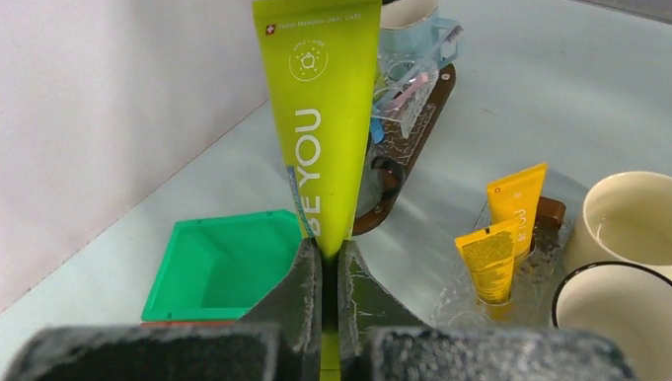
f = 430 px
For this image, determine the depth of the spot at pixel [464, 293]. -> 428 mm
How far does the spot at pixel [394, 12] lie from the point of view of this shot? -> 543 mm
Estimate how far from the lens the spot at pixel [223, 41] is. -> 637 mm
